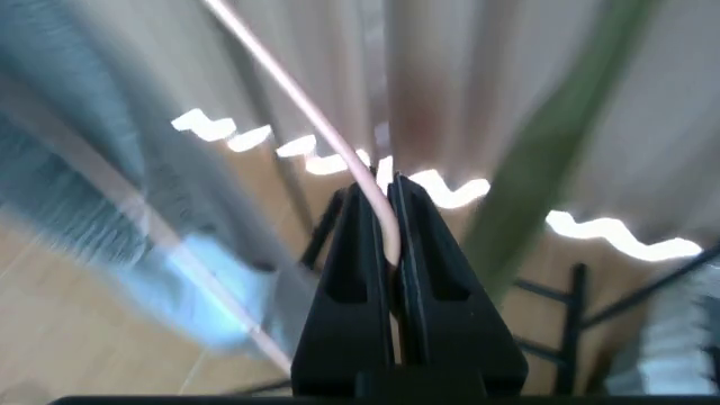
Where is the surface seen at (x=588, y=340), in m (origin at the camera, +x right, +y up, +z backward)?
(0.610, -0.360, -0.934)

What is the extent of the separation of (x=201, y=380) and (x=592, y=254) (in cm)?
117.2

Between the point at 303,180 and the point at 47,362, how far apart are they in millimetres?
944

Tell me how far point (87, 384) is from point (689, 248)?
1734mm

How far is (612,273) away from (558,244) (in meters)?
0.16

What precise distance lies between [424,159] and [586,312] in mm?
614

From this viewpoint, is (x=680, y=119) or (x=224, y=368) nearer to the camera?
(x=680, y=119)

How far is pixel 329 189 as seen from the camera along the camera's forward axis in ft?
3.81

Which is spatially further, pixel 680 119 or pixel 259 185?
pixel 259 185

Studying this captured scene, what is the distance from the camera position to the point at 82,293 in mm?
1164

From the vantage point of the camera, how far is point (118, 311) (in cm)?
112.4

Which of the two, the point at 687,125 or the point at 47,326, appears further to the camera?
the point at 47,326

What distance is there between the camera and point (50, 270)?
3.992ft

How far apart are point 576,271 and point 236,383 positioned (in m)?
1.01

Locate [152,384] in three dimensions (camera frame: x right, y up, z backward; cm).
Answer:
(-57.6, -51.4, -101.5)

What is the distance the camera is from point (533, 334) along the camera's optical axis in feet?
3.19

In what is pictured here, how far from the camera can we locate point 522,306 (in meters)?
1.01

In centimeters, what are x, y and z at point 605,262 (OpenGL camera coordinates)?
(72.1, -17.3, -103.1)

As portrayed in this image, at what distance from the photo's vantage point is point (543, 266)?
1.05m

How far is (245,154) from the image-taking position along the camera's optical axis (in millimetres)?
1267

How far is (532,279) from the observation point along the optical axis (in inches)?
40.83
